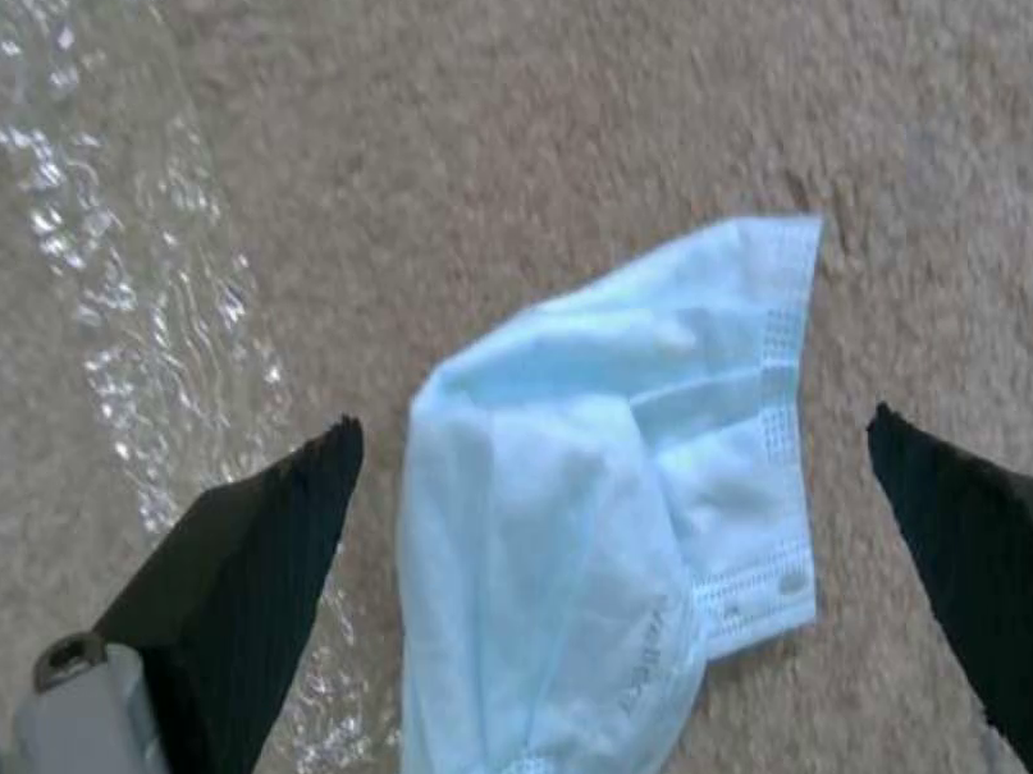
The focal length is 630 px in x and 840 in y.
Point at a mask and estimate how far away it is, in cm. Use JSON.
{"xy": [607, 530], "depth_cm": 14.5}
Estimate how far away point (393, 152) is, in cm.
15.8
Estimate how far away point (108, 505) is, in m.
0.150
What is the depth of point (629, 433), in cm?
14.9
